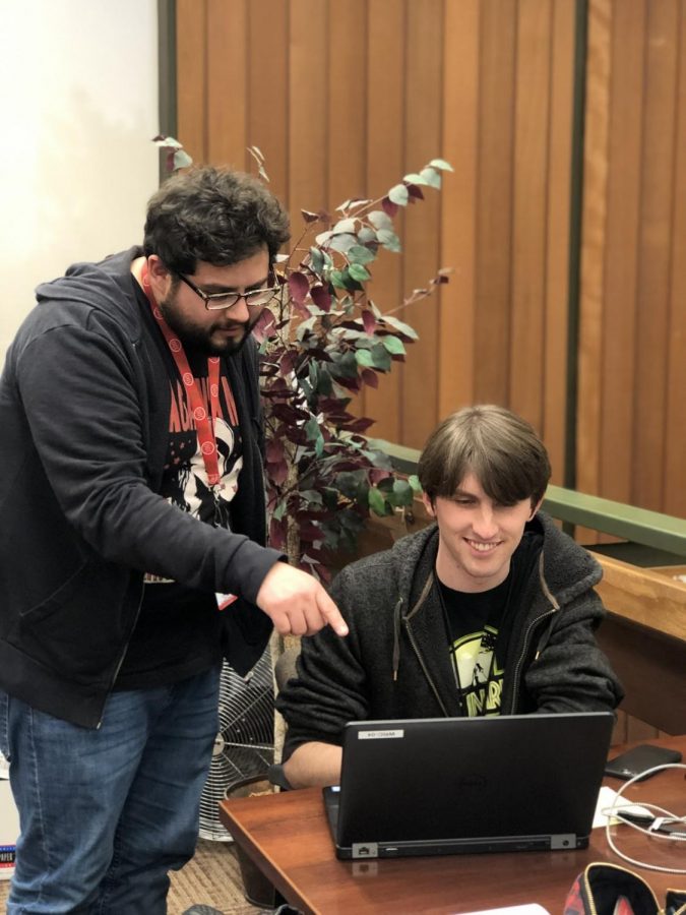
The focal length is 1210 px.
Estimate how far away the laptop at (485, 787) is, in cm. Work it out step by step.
Edge pixels: (322, 794), (601, 781)
True size ≈ 33.1 cm
Size in the image = sqrt((601 - 322)^2 + (794 - 781)^2) = 279 px
Depth = focal length * true size / size in the image = 1210 * 33.1 / 279 = 143.6 cm
